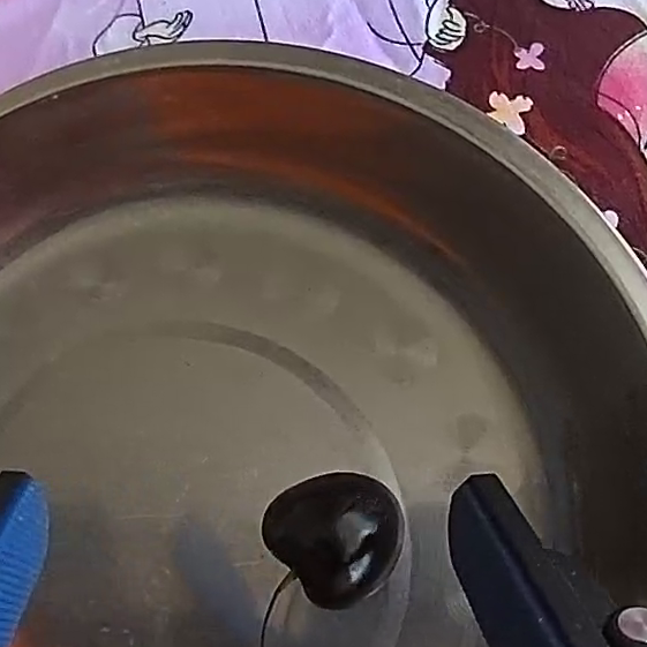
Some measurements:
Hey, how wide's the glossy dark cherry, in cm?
Somewhere near 2.5cm.

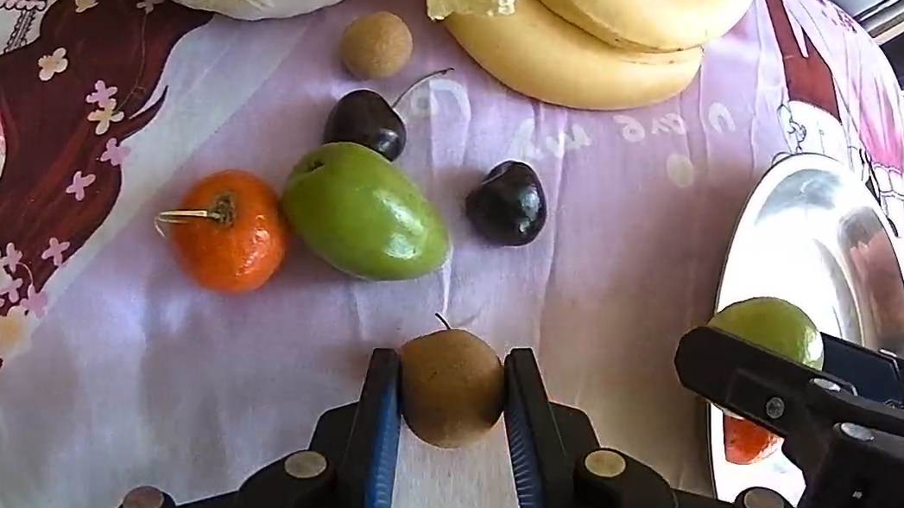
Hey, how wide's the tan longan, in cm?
Somewhere near 2.7cm.

